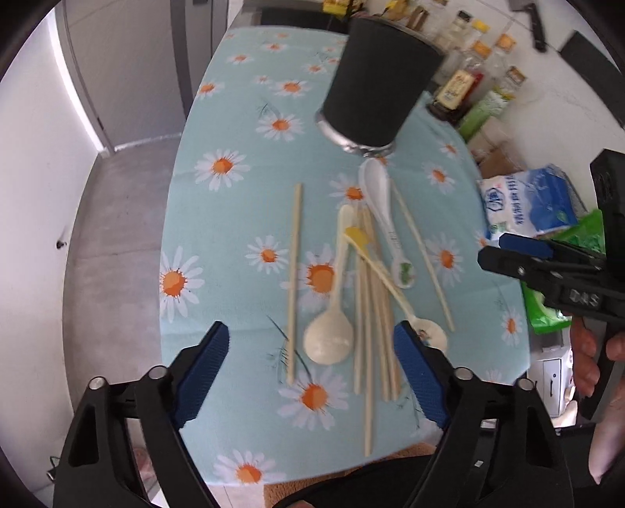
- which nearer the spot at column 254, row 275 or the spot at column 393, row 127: spot at column 254, row 275
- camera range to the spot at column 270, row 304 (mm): 203
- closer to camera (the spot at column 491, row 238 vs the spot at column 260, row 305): spot at column 260, row 305
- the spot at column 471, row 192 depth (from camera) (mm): 318
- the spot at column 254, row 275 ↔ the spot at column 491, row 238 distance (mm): 337
